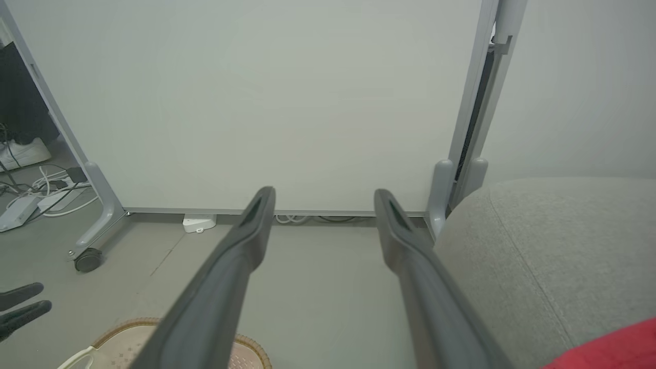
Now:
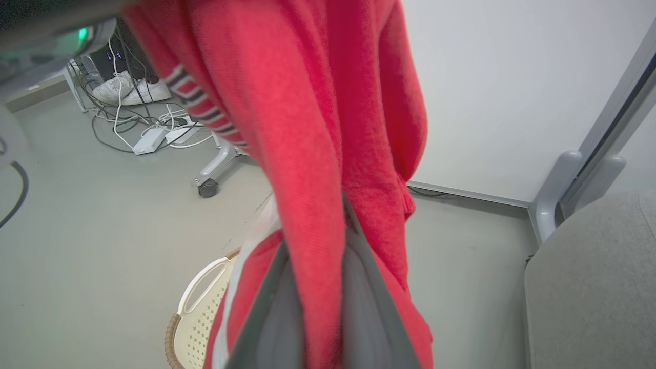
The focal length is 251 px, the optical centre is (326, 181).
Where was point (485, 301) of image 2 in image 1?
[401, 317]
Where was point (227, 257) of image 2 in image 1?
[94, 346]
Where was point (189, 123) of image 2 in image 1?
[70, 184]
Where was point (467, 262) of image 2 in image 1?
[381, 281]
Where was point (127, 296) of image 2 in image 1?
out of view
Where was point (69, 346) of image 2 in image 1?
out of view
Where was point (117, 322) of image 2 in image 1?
out of view
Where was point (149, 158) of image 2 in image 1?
[15, 234]
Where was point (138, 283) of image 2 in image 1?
out of view
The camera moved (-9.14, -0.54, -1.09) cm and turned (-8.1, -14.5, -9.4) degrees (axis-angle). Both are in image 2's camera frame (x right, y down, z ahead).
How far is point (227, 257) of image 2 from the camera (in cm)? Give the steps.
Same point in image 1: (94, 346)
Lens distortion: too large to triangulate
Depth by eye ≈ 46.5 cm
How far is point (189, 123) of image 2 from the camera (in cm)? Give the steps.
Same point in image 1: (70, 184)
Lens distortion: too large to triangulate
Depth by eye ≈ 119.6 cm
